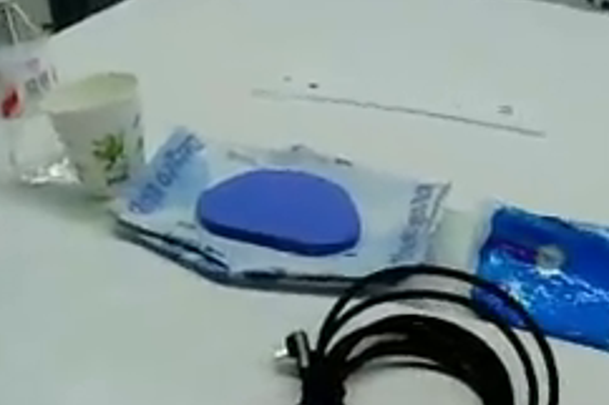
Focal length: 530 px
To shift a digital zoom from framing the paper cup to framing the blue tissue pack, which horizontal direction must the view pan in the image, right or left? right
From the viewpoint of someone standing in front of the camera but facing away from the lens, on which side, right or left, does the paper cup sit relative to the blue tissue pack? left
